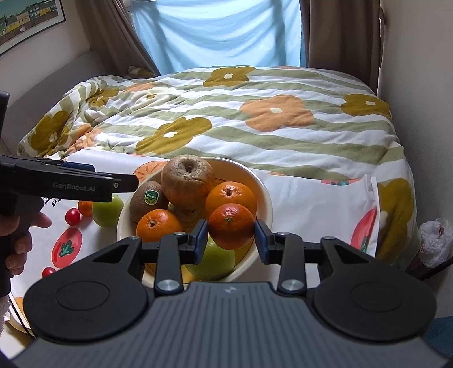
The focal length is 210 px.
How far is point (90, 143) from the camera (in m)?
0.89
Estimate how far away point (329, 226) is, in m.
0.24
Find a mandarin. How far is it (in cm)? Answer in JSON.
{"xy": [231, 226], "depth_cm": 13.2}
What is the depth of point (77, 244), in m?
0.27
